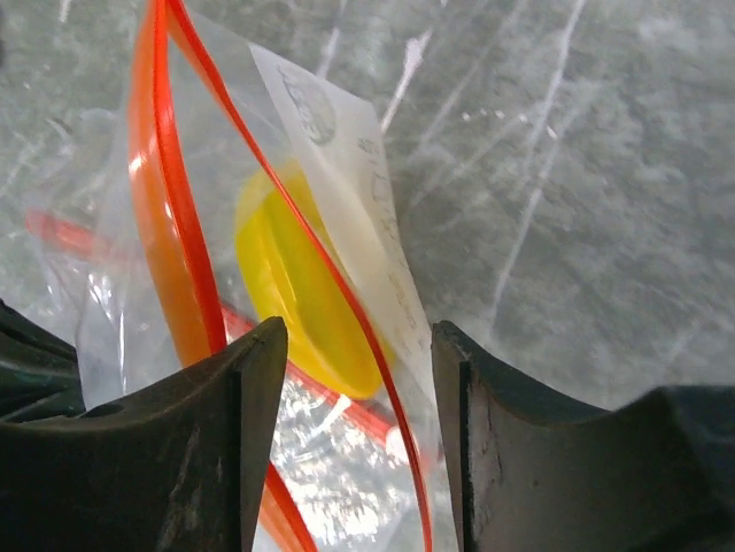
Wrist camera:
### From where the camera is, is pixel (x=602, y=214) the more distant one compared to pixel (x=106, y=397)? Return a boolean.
false

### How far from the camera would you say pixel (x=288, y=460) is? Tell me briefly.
That's 9.0 in.

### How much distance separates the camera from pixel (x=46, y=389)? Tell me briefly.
I'd estimate 8.7 in.

